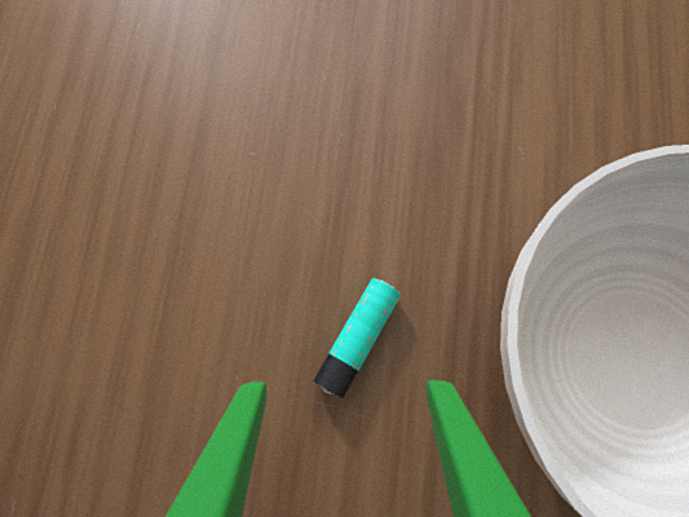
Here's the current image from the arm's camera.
Measured from the camera, the battery at pixel 357,337 is 18 centimetres away.
Measured from the camera, pixel 648,173 is 17 centimetres away.
Measured from the camera, the bowl at pixel 649,358 is 19 centimetres away.
Measured from the camera, pixel 193,18 is 24 centimetres away.
Measured from the camera, pixel 384,168 is 22 centimetres away.
